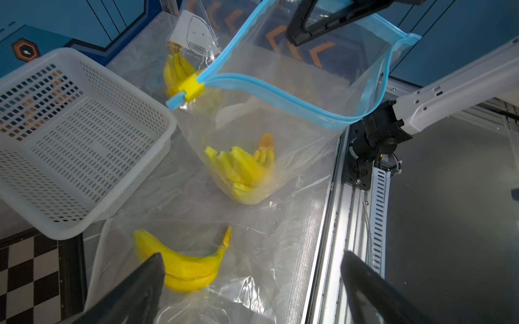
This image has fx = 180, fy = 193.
How should I move, left or right, to get my gripper in line with the banana @ (x=192, y=272)?
Options: left | right
left
Based on the wrist camera, what up or down move of the end effector aligns it with the banana @ (x=192, y=272)?
Options: up 19.5 centimetres | down 19.5 centimetres
down 19.5 centimetres
Moving forward 7 centimetres along where it's aimed, does the hand stay short of the banana @ (x=192, y=272)?
Options: No | Yes
Yes
